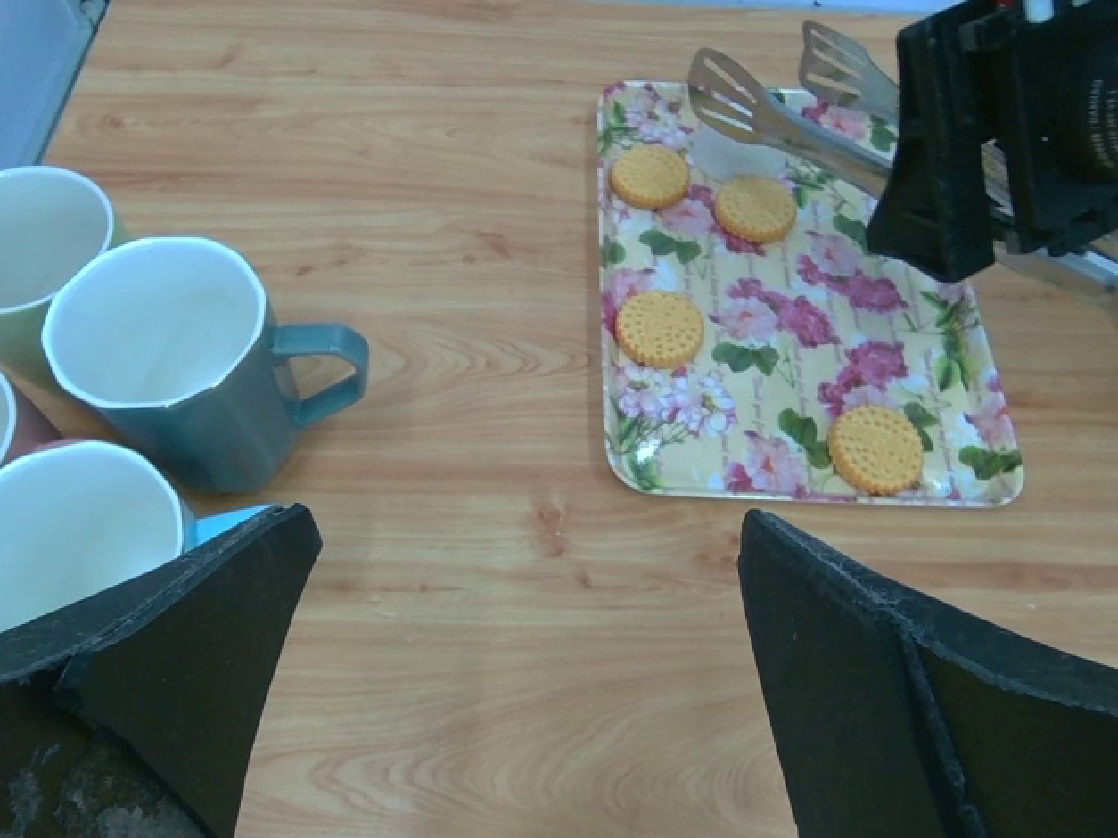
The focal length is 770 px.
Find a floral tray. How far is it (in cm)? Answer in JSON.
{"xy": [838, 334], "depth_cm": 43.4}
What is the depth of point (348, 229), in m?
0.46
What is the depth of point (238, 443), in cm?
32.5
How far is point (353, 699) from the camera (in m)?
0.34
